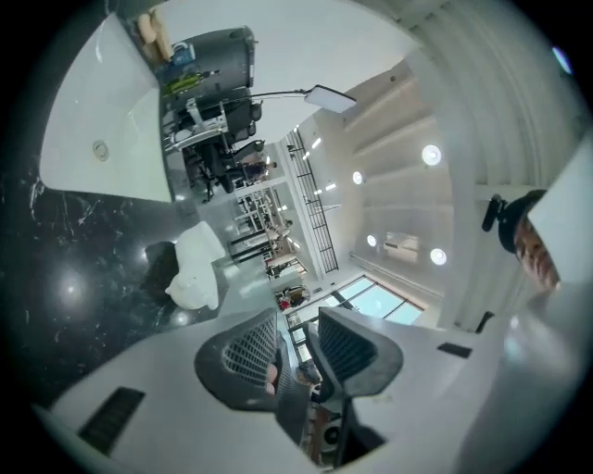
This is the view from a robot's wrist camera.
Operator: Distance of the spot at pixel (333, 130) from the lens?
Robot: 6.17 m
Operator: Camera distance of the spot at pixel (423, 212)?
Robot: 4.19 m
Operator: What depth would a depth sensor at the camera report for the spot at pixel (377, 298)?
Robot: 5.33 m
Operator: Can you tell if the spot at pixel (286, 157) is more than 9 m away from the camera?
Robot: No
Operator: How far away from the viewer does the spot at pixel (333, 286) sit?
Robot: 6.87 m
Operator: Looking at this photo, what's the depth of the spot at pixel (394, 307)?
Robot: 4.54 m
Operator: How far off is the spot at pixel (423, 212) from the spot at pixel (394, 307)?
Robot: 3.84 m
